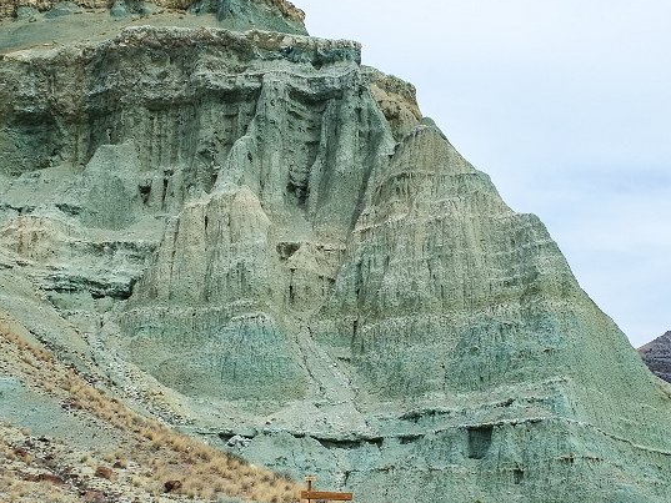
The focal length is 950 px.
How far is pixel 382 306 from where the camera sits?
4782cm

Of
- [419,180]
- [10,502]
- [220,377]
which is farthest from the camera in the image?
[419,180]

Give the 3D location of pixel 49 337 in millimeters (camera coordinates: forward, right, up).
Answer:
(42211, -12397, -3786)

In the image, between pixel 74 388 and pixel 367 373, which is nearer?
pixel 74 388

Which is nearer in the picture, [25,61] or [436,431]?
[436,431]

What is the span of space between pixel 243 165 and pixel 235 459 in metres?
22.0

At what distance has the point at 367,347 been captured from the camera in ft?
154

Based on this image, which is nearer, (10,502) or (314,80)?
(10,502)

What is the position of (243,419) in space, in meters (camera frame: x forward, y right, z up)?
(41.51, -4.02, -7.38)

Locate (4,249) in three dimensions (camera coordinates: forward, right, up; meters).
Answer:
(48.21, -16.24, 0.08)

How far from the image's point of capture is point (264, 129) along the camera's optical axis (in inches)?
2167

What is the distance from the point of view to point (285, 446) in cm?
4015

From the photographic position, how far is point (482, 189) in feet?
169

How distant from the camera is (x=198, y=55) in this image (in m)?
58.0

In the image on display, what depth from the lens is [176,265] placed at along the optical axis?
4911cm

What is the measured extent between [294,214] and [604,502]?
26.3 metres

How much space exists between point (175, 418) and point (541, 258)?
19.1 metres

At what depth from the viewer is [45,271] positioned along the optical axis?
4793 centimetres

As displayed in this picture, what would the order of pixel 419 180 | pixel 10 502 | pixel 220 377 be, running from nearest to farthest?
pixel 10 502, pixel 220 377, pixel 419 180

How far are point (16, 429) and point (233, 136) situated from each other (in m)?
30.1

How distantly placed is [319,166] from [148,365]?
16792mm

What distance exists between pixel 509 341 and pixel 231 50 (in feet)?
86.9

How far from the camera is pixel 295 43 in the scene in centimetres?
5980
